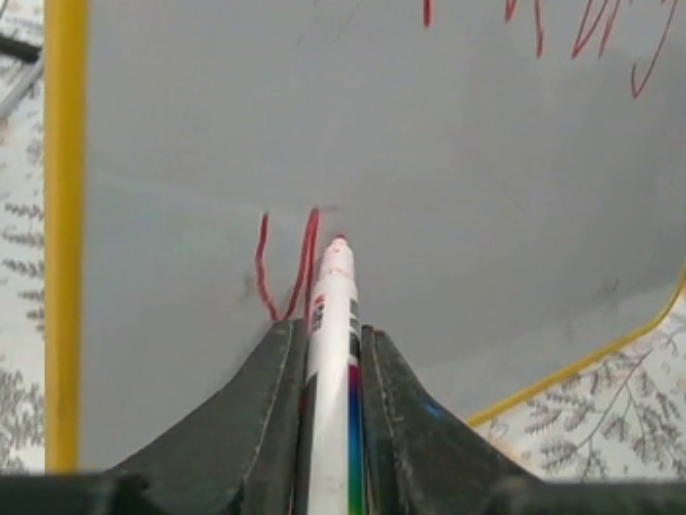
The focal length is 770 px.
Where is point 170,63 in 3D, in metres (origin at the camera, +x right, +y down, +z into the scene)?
(-0.032, -0.036, 0.142)

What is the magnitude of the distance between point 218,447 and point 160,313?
3.28 inches

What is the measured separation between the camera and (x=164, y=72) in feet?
0.47

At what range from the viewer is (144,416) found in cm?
17.3

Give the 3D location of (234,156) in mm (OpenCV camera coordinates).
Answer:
(-23, -21, 162)

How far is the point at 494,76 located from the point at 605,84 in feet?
0.22

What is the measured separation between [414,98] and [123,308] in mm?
91

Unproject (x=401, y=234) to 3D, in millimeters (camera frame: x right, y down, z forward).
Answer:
(16, -7, 215)

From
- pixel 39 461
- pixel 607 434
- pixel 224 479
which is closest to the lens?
pixel 224 479

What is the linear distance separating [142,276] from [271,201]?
0.04 metres

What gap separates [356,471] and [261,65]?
9.0cm

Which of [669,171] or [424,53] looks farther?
[669,171]

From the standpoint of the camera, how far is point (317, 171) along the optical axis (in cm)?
18.2

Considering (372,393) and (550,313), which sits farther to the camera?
(550,313)

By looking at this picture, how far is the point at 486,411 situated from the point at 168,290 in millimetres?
189

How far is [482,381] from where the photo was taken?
29.8cm

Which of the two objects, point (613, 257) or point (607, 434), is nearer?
point (613, 257)

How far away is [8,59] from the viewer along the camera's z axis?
45.0 cm

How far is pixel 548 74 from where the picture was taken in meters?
0.23

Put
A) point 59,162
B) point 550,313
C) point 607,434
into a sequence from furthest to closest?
point 607,434
point 550,313
point 59,162

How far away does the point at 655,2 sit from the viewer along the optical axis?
264mm

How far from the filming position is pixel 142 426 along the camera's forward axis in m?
0.17

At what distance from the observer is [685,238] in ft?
1.28
